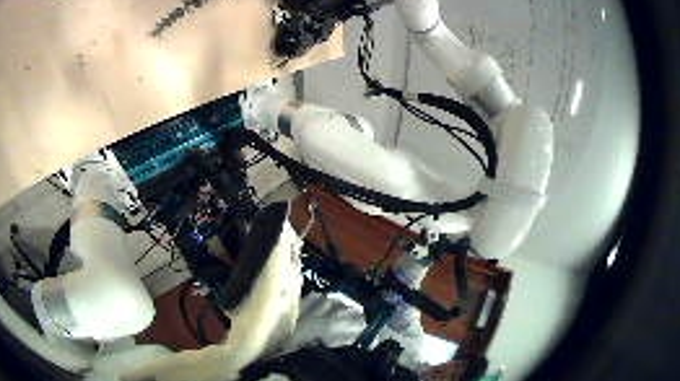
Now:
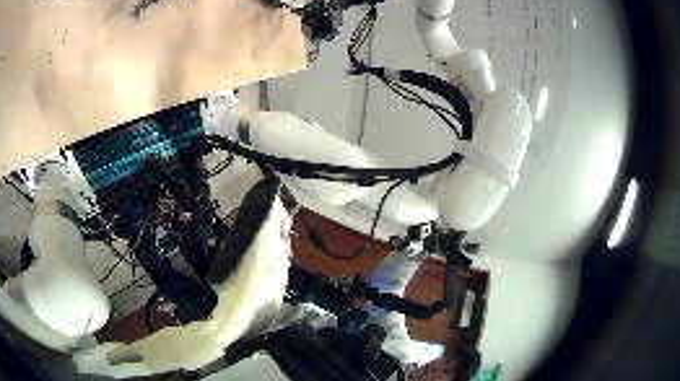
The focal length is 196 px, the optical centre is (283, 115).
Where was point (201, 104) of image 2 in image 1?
[240, 96]
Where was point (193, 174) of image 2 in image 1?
[232, 165]
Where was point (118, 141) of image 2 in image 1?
[158, 135]
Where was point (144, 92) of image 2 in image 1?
[182, 89]
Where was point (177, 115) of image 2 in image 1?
[216, 108]
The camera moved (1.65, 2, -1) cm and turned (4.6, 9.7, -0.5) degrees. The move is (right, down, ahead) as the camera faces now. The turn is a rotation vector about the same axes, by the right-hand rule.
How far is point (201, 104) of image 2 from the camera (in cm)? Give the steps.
Same point in image 1: (240, 96)
Lens distortion: small
Without the rotation = (240, 96) rotated by (-4.6, -9.7, 0.5) degrees = (204, 111)
Parallax in y = 111 - 104 = 7 px, too small to triangulate
Depth by eye: about 49.0 cm
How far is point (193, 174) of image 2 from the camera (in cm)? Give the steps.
Same point in image 1: (232, 165)
Lens distortion: too large to triangulate
Depth by eye: about 51.8 cm
